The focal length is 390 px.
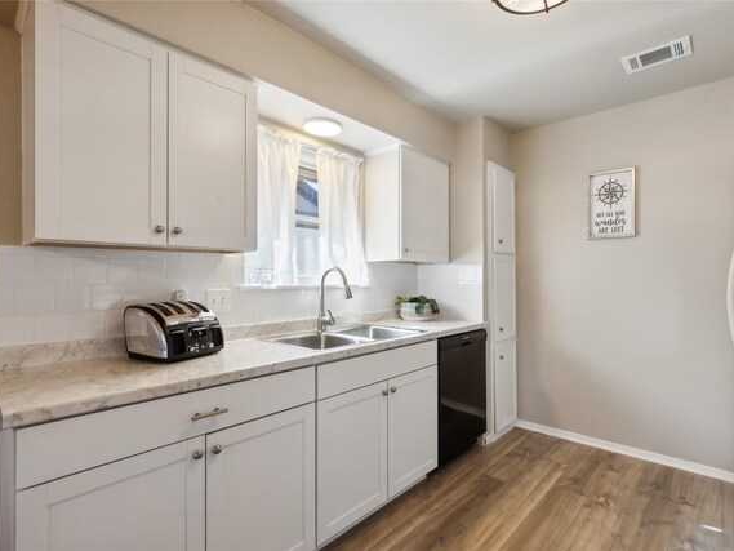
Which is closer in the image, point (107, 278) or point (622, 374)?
point (107, 278)

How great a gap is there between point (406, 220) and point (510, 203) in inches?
39.6

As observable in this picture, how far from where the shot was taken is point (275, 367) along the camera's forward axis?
150 centimetres

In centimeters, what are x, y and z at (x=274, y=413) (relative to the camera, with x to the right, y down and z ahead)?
(-35, 52, 150)

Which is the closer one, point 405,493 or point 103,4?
point 103,4

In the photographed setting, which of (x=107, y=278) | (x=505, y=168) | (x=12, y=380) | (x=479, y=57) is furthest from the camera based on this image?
(x=505, y=168)

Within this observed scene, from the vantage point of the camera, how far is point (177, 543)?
1.25 meters

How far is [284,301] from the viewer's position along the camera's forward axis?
7.60ft

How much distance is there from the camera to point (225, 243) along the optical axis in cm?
170

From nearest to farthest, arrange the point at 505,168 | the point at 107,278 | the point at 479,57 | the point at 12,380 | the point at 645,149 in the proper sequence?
1. the point at 12,380
2. the point at 107,278
3. the point at 479,57
4. the point at 645,149
5. the point at 505,168

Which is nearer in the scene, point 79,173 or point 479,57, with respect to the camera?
point 79,173

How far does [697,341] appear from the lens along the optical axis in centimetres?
238

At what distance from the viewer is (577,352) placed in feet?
9.40

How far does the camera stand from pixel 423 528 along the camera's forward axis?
1894 millimetres

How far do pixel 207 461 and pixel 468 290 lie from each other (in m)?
2.12

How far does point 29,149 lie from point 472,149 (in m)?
2.55

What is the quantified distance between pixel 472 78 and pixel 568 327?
191 cm

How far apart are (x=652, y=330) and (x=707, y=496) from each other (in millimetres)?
966

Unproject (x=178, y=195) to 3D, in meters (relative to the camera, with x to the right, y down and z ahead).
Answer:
(-0.73, -0.31, 1.57)

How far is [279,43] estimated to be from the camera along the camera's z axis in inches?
73.9

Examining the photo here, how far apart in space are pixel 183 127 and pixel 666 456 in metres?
3.33

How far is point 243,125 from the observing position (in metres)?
1.75

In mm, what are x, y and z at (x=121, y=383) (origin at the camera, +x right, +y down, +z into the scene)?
(-740, 328, 1222)
